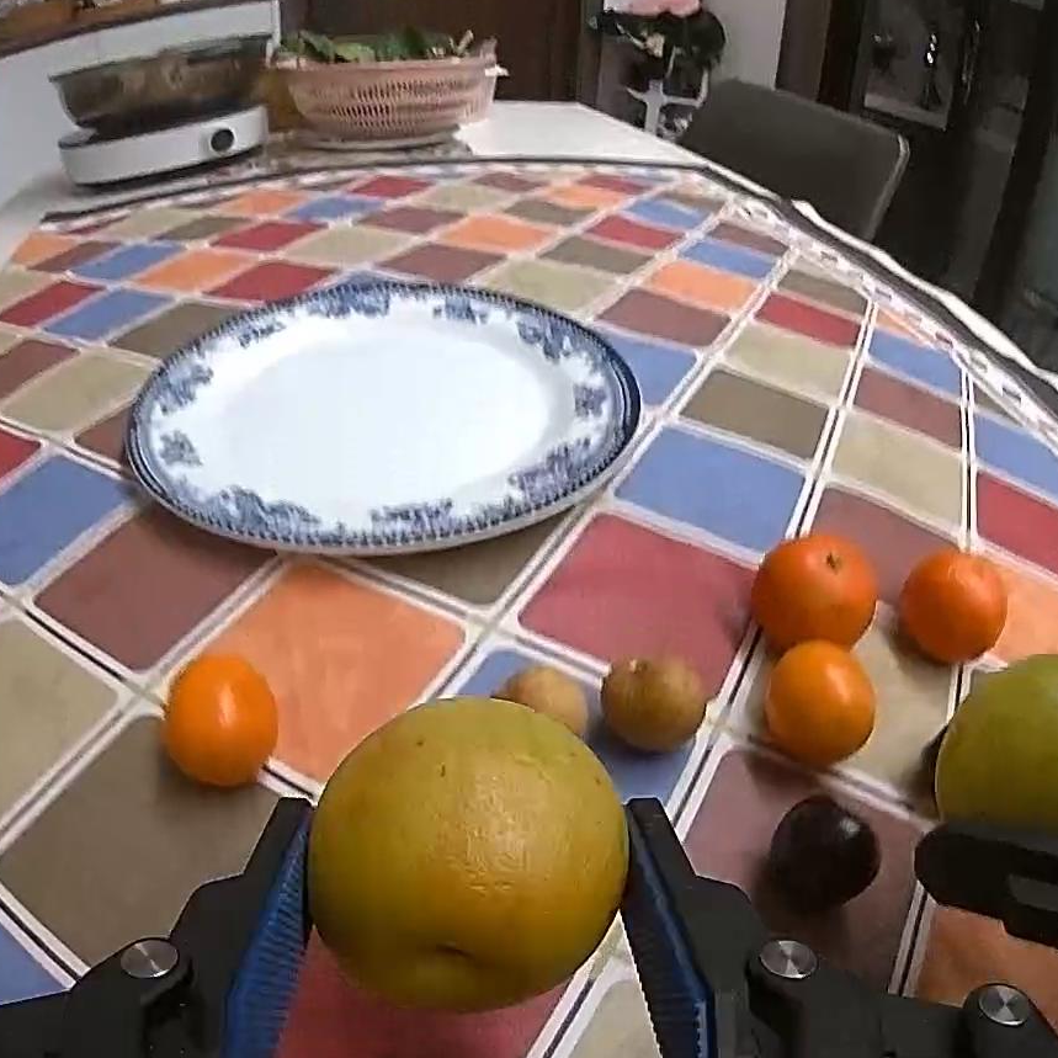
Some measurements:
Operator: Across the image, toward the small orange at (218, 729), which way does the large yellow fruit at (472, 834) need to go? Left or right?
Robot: left
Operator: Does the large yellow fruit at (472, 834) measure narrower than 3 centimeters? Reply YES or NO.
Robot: NO
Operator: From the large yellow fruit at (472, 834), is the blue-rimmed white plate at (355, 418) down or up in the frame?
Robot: up
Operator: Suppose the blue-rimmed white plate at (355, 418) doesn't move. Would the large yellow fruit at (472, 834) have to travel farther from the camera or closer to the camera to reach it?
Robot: farther
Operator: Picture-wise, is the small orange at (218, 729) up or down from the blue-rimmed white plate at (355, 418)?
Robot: down
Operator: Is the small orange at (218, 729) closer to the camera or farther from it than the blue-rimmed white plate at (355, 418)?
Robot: closer
